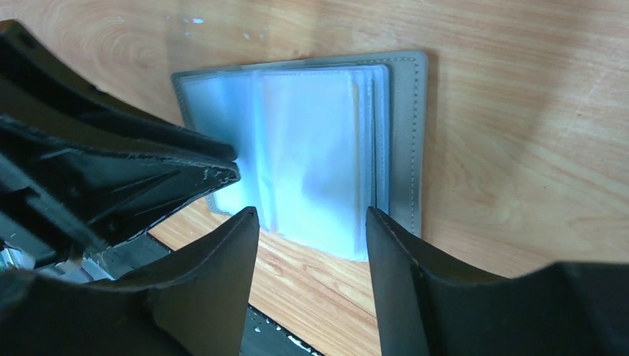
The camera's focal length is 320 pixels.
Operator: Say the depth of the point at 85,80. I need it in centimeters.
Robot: 16.2 centimeters
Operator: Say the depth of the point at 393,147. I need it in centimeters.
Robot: 14.8 centimeters
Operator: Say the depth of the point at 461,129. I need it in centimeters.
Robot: 13.3 centimeters
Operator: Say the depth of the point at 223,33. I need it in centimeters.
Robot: 18.1 centimeters
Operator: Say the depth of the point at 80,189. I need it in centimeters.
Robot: 15.3 centimeters
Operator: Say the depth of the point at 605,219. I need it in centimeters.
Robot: 11.8 centimeters
